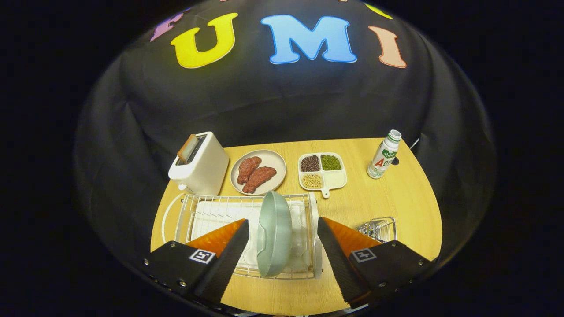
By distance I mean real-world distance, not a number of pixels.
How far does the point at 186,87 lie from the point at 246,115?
0.321 meters

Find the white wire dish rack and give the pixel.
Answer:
(207,211)

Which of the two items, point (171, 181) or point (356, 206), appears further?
point (171, 181)

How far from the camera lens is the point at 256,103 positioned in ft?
1.743

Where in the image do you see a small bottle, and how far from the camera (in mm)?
(384, 155), 342 mm

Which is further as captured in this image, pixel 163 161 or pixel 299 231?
pixel 163 161

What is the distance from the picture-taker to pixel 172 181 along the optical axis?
1.683 feet

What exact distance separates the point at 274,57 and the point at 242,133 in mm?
417

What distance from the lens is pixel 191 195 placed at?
1.196 feet

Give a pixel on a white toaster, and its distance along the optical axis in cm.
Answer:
(200, 165), 36.5 cm

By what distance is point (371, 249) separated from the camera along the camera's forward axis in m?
0.067

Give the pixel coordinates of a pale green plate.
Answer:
(274,233)

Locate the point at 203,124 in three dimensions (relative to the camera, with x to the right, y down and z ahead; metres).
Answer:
(-0.384, -0.214, 0.572)

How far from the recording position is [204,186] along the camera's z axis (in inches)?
14.80

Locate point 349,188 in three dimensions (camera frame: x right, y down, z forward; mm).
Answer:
(200, 87, 422)

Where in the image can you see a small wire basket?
(378,229)

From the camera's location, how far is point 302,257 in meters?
0.278

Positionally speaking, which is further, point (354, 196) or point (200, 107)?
point (200, 107)

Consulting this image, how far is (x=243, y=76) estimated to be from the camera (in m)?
0.428

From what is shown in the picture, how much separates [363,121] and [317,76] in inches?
13.29

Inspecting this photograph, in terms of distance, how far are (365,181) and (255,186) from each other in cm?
36.1

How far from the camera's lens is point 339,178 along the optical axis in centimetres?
43.6
